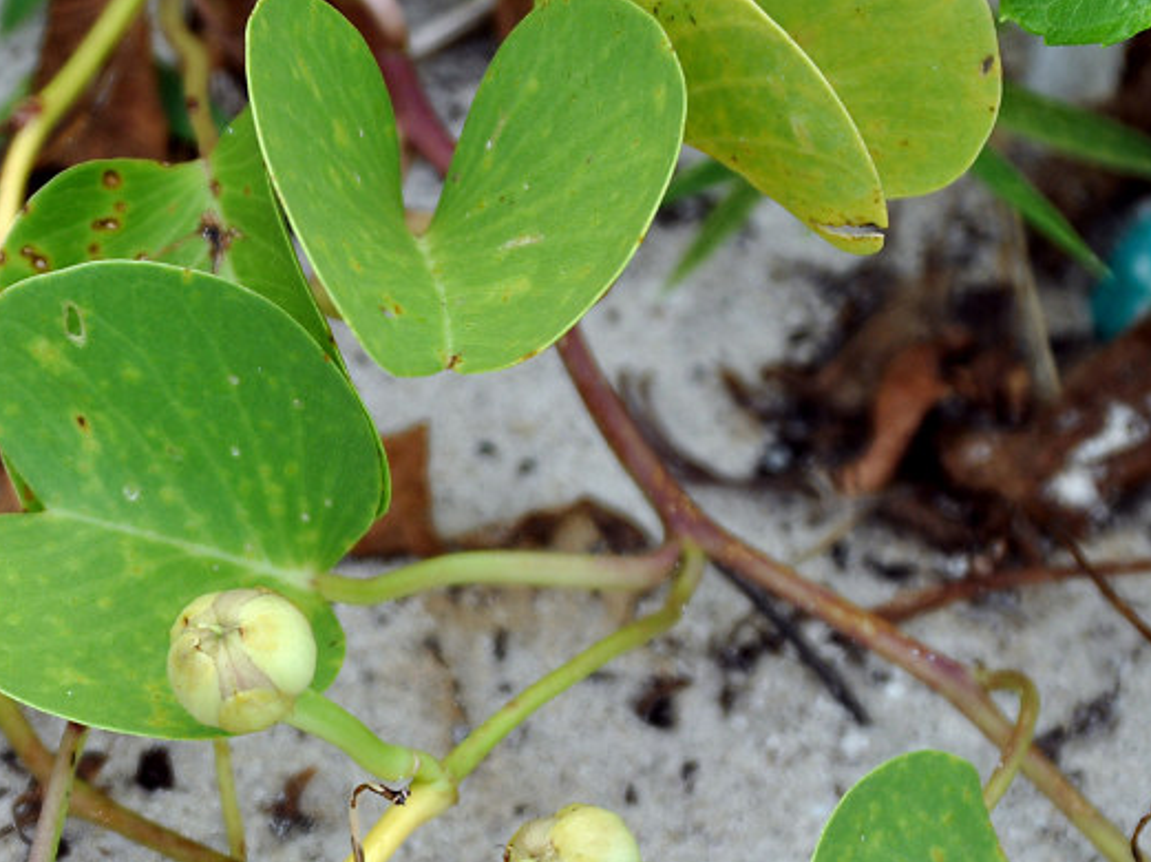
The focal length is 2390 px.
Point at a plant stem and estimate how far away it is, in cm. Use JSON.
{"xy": [504, 575], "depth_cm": 33.3}
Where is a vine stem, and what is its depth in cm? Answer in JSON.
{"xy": [438, 801], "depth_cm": 31.4}
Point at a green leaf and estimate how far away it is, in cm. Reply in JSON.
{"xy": [142, 487], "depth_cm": 30.8}
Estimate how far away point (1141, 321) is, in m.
0.411
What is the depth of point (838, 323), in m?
0.419
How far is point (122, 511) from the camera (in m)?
0.309
